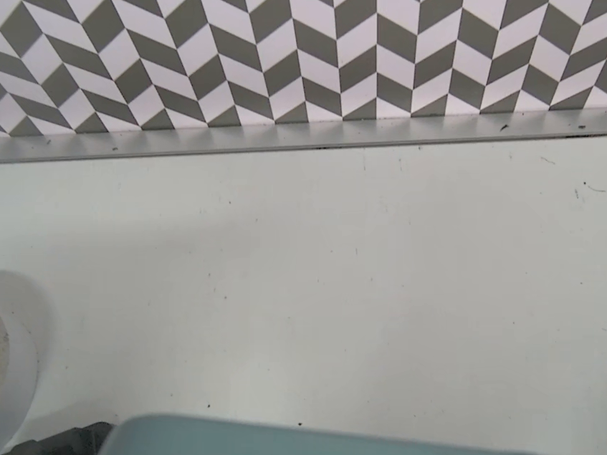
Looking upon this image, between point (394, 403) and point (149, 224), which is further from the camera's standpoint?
point (149, 224)

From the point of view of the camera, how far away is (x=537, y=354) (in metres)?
0.243

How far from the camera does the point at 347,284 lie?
10.94 inches

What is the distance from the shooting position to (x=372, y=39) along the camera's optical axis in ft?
0.982

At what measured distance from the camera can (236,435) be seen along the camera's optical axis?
0.060 meters

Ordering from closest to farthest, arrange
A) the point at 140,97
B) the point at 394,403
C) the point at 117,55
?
the point at 394,403 < the point at 117,55 < the point at 140,97

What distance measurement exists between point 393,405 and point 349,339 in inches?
1.60

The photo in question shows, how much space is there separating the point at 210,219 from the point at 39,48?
0.139 m

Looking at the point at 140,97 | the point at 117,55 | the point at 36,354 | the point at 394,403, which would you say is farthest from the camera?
the point at 140,97

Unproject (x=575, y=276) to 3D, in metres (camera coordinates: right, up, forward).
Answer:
(0.158, -0.027, 0.264)

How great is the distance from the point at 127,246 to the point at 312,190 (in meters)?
0.123

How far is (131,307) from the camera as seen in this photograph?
28.6 centimetres

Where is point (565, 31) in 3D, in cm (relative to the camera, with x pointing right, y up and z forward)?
(16.1, 11.2, 28.9)

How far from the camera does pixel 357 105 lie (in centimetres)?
34.1

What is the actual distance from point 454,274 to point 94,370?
0.210 meters

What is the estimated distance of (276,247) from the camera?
0.975 feet

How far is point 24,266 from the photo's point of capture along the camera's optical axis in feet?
1.019

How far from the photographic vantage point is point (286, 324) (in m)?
0.269

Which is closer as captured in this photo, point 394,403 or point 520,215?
point 394,403

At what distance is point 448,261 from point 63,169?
270 mm

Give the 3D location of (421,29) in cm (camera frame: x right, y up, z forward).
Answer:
(7.3, 11.1, 29.3)

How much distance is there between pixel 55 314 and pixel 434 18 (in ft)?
0.912
